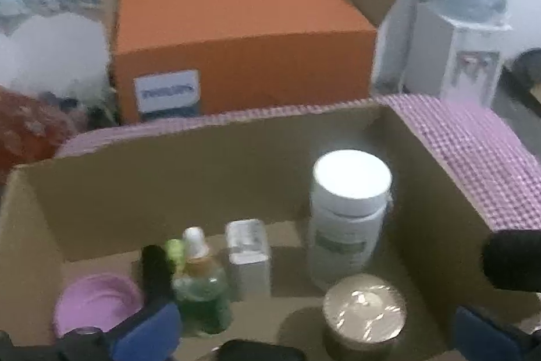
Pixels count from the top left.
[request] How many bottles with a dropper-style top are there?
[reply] There is one bottle with a dropper-style top.
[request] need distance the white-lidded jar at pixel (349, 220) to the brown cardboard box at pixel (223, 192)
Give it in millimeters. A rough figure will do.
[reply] 122
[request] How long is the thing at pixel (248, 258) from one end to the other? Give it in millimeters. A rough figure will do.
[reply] 57
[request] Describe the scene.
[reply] An open cardboard box holds a few small items, including a white-lidded tub, a green bottle, a small white box, a round container with a shiny top and a pink round object. Behind it are a checked cloth and a large orange box. Dark gripper parts show at the edges of the view.
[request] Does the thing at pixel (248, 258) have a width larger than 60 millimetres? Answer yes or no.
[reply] No.
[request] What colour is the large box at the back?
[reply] Orange.
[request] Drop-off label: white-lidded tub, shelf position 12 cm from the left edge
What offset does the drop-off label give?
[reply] 12 cm.
